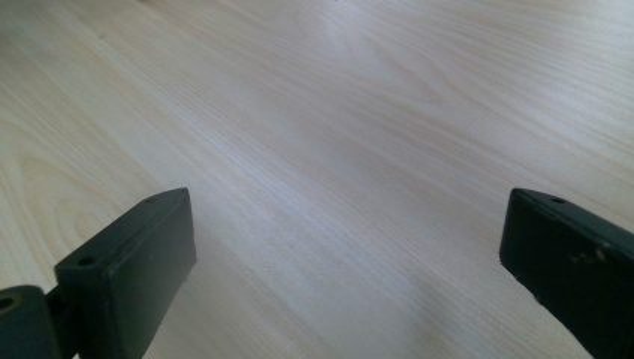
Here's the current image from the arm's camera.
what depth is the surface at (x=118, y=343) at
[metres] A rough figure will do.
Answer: roughly 0.06 m
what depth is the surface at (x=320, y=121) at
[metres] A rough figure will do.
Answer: roughly 0.18 m
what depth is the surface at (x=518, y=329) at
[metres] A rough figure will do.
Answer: roughly 0.12 m
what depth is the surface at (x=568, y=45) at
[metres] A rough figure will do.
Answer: roughly 0.20 m
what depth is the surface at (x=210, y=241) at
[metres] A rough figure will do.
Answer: roughly 0.14 m
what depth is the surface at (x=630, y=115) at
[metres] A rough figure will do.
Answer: roughly 0.17 m
